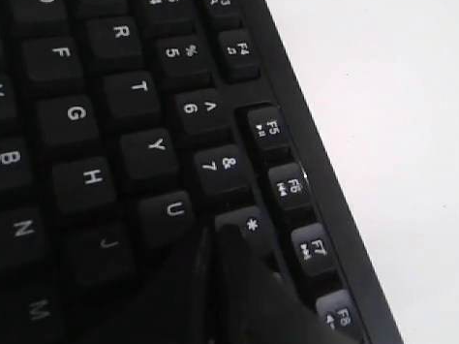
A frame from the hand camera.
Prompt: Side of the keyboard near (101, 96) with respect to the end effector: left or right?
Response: left

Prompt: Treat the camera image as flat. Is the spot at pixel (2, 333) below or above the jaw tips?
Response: below

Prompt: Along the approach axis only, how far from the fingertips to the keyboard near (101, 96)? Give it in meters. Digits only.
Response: 0.033

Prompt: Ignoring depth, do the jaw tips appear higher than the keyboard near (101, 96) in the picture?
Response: no

